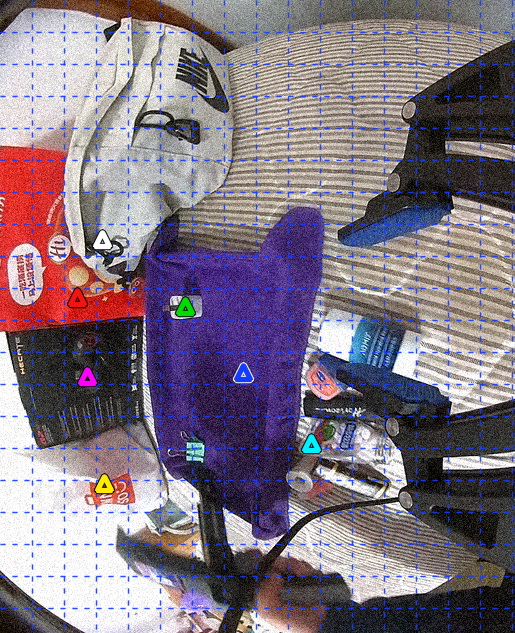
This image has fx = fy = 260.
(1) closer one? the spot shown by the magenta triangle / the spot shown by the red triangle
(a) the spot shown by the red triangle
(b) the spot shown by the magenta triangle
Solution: (a)
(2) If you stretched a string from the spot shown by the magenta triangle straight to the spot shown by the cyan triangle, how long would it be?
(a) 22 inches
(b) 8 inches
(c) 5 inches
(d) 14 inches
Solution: (d)
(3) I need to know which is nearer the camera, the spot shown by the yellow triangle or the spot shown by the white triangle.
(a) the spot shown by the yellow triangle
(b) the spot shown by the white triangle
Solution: (b)
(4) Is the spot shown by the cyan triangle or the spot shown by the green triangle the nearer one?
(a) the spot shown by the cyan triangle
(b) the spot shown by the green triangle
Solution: (a)
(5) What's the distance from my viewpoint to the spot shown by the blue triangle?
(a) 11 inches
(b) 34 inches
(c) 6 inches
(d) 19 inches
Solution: (a)
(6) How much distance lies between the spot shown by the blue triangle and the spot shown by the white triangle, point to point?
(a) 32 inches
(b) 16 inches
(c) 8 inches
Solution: (c)
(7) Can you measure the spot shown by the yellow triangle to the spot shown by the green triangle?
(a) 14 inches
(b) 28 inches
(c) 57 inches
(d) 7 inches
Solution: (a)
